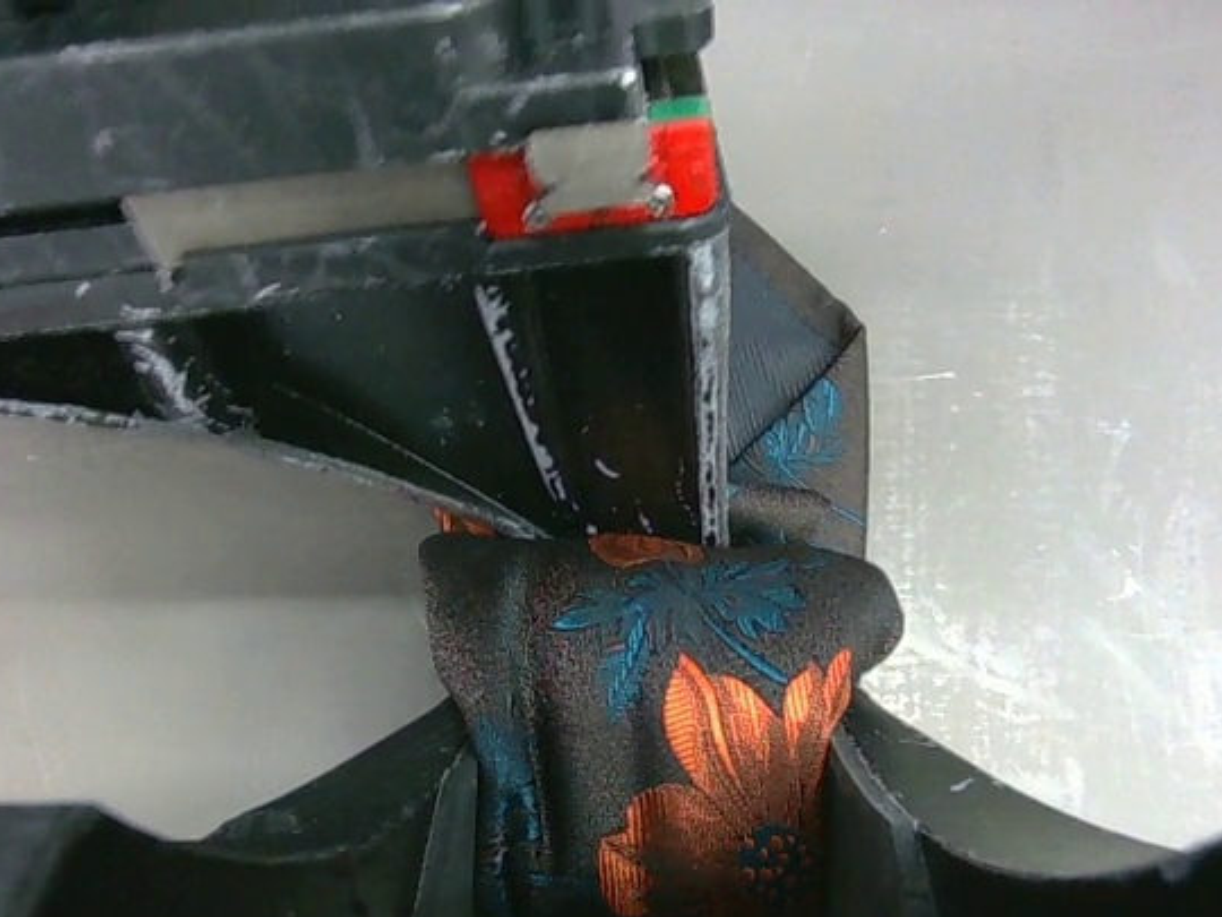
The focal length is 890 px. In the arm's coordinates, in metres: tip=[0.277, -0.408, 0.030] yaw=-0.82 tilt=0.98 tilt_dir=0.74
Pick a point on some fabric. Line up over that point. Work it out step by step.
Fabric: at (650, 689)
Where the gripper would land: (659, 658)
Gap right in the image ≈ -0.001 m
Gap up in the image ≈ -0.003 m
Image right, in the arm's axes = (cos(yaw), sin(yaw)) = (cos(-0.82), sin(-0.82)) = (0.682, -0.731)
Image up, in the arm's axes = (-sin(yaw), cos(yaw)) = (0.731, 0.682)
Move = gap right × image right + gap up × image up = -0.001 × (0.682, -0.731) + (-0.003) × (0.731, 0.682) = (-0.003, -0.001) m
New position = tip + move = (0.277, -0.408) + (-0.003, -0.001) = (0.274, -0.409) m
Length of the move = √((-0.003)² + (-0.001)²) = 0.003 m
Lined up before moving (within 0.02 m)? 0.003 < 0.02, so yes
